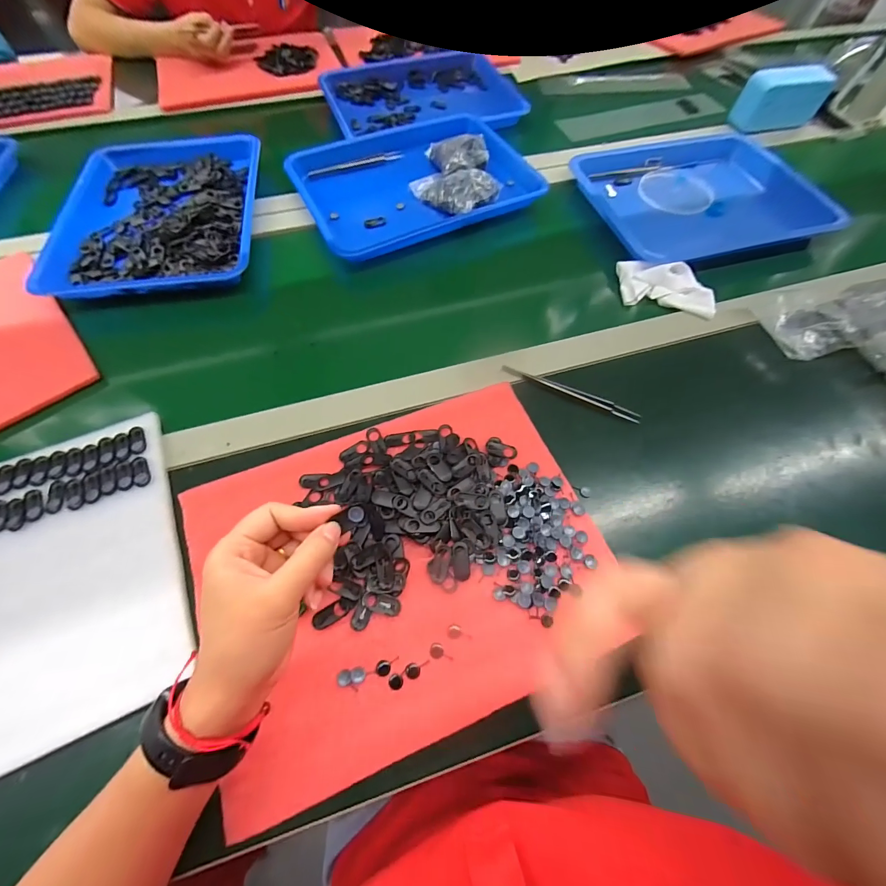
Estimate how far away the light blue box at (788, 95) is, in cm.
66.3
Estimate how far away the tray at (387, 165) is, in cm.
57.6
